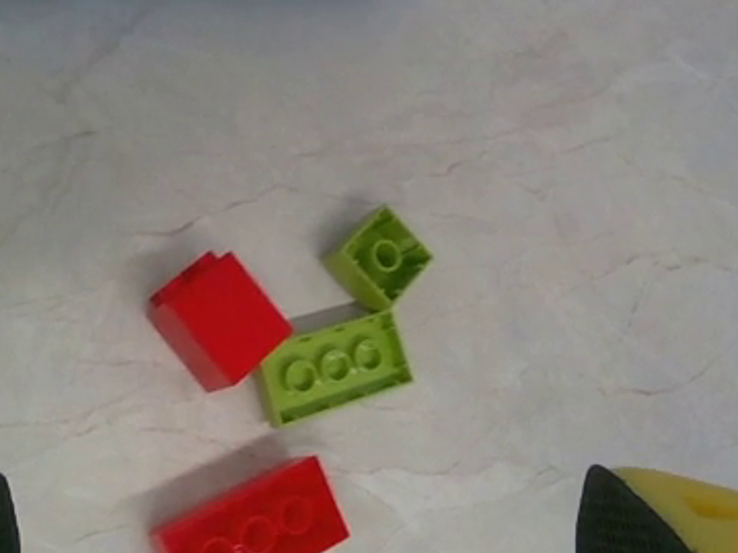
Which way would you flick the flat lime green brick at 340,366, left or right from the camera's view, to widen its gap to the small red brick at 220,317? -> Right.
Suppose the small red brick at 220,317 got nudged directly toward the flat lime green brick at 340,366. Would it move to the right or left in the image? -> Right.
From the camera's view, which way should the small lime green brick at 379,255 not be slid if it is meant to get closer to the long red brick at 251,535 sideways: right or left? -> Right.
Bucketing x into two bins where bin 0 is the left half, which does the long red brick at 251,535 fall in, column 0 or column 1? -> Column 0.
